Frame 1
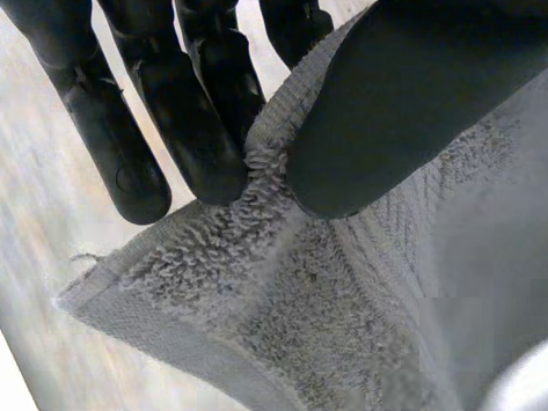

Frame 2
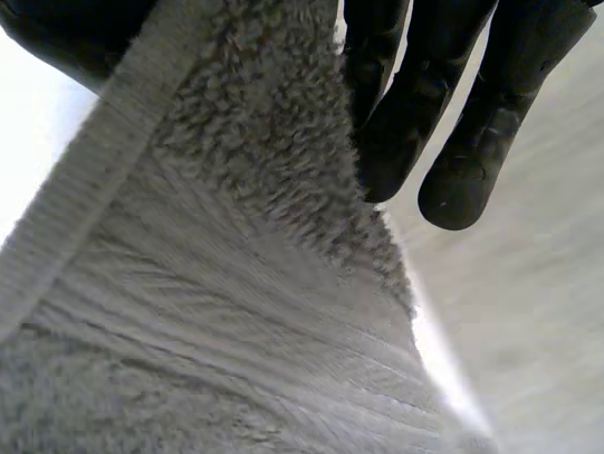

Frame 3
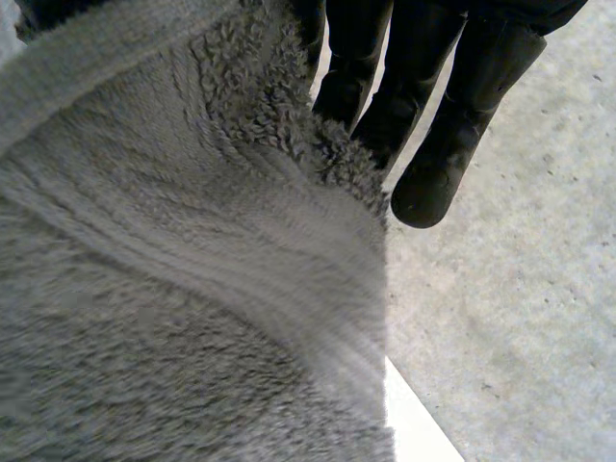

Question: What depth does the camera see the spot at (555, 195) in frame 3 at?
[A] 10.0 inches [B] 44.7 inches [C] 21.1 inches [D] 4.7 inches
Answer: [C]

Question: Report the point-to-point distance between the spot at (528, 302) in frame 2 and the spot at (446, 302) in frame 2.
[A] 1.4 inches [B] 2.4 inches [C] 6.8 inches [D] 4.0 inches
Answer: [D]

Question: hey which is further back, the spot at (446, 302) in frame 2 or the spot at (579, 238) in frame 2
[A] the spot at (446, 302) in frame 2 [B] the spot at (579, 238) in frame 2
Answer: [A]

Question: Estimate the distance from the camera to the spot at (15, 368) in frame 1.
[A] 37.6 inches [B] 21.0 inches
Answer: [B]

